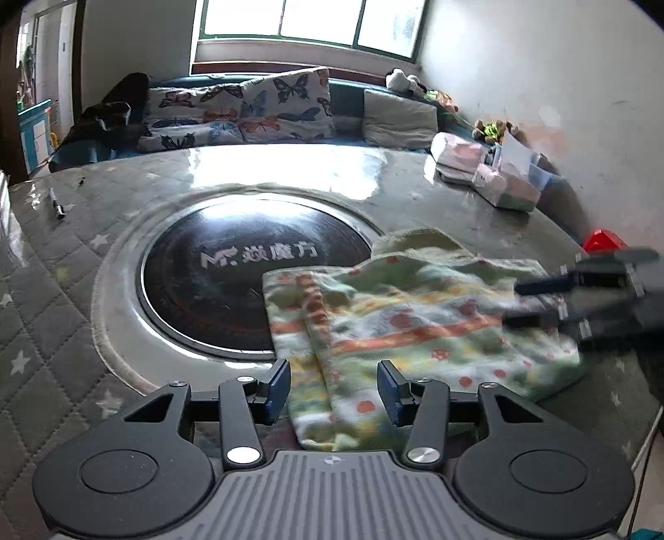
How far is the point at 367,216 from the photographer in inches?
14.66

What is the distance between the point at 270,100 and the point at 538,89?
5.825 ft

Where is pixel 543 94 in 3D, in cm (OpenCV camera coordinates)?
(138.9, -130.8, 136.7)

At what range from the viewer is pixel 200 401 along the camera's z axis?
87 millimetres

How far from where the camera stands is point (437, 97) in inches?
81.72

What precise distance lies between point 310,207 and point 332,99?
5.972 feet

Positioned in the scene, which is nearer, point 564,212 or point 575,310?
point 575,310

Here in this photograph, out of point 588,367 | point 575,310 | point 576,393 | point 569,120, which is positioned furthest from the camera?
point 569,120

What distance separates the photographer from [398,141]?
72.44 inches

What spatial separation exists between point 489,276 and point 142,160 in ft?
1.838

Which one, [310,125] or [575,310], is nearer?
[575,310]

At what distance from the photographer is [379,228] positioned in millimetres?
357

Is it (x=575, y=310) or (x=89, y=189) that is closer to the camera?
(x=575, y=310)

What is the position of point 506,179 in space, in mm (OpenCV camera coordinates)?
(317, -207, 477)

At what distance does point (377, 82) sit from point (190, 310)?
8.504 feet

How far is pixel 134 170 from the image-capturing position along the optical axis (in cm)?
39.8

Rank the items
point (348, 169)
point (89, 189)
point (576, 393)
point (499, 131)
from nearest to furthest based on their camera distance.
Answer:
point (576, 393) → point (89, 189) → point (348, 169) → point (499, 131)

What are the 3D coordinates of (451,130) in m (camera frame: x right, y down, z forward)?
(0.919, -1.269, 2.059)

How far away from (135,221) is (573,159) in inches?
83.09

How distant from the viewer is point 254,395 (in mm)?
99

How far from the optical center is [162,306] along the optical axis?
0.732 ft

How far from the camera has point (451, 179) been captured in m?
0.546

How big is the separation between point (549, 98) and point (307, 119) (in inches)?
63.79
